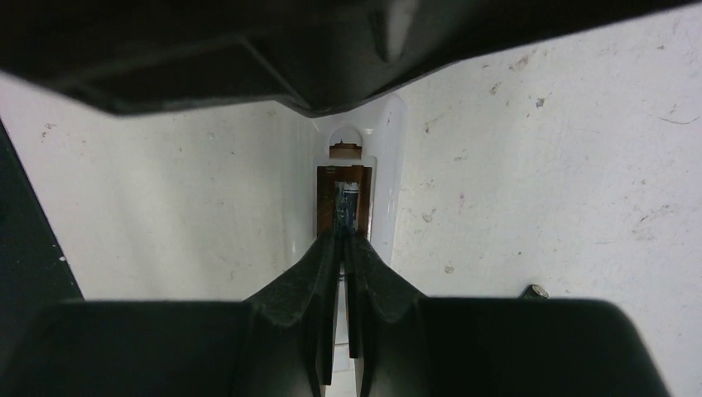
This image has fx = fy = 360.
### How much distance separates the camera from the surface at [69, 221]? I need it in mm. Use a full sentence.
The photo places the surface at [69, 221] at a depth of 164 millimetres.

### How much distance separates the camera from the surface at [419, 151]? I need it in mm. Use a full sentence.
The photo places the surface at [419, 151] at a depth of 161 millimetres.

### How much distance separates the camera from the surface at [488, 264]? I need it in mm. Use a full sentence.
The photo places the surface at [488, 264] at a depth of 195 millimetres.

